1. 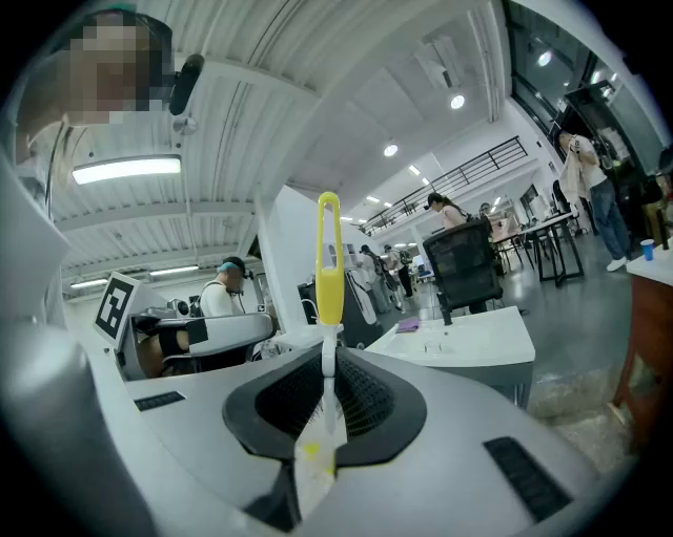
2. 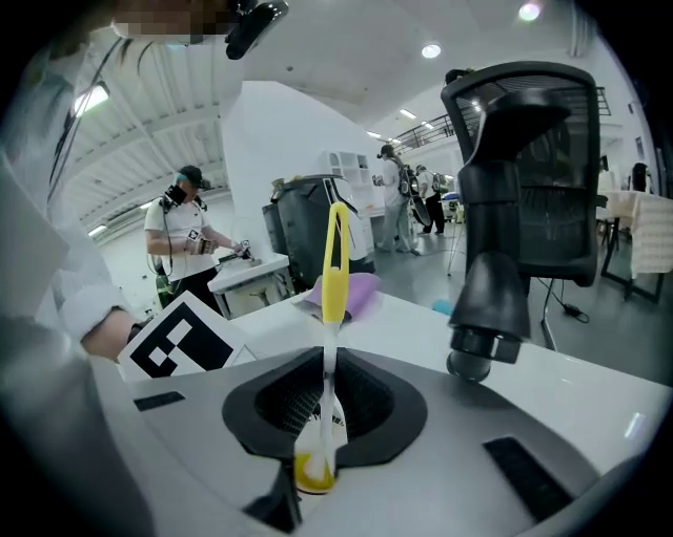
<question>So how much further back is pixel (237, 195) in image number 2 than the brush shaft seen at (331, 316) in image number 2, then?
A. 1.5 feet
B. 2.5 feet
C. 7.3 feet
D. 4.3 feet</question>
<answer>D.</answer>
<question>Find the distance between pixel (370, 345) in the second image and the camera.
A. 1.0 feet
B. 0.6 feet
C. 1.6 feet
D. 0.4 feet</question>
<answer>B.</answer>
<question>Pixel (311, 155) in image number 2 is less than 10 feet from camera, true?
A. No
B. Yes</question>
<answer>B.</answer>
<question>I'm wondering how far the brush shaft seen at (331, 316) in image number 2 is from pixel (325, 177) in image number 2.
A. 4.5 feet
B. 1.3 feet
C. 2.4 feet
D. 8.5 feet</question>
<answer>A.</answer>
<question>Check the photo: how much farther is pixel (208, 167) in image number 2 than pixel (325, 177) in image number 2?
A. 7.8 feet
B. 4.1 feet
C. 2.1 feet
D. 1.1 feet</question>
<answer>B.</answer>
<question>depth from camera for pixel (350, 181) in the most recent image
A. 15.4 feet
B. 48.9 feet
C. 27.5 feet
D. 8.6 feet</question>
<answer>D.</answer>
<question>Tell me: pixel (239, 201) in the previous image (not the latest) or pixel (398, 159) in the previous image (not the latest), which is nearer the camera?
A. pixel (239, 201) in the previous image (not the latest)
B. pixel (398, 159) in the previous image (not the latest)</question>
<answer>A.</answer>
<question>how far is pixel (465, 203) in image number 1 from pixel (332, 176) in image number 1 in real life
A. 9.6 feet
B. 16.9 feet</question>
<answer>B.</answer>
